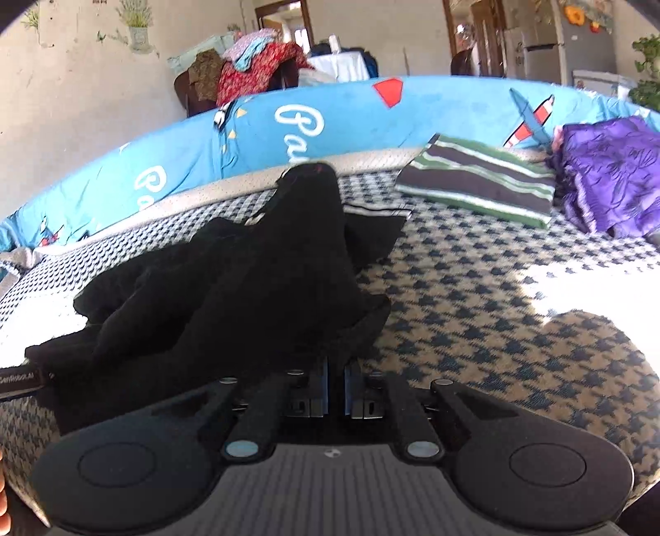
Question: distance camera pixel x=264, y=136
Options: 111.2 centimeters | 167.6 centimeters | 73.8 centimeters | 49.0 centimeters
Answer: 49.0 centimeters

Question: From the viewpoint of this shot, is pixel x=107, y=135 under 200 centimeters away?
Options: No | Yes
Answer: Yes

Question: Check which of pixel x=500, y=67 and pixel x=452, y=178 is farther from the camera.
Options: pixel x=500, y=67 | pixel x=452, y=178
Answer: pixel x=500, y=67

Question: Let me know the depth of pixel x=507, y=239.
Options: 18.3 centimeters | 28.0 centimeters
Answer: 28.0 centimeters

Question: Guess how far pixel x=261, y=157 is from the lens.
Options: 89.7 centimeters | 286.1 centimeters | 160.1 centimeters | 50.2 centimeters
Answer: 50.2 centimeters

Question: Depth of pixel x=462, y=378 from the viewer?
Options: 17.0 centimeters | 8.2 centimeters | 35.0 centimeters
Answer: 17.0 centimeters

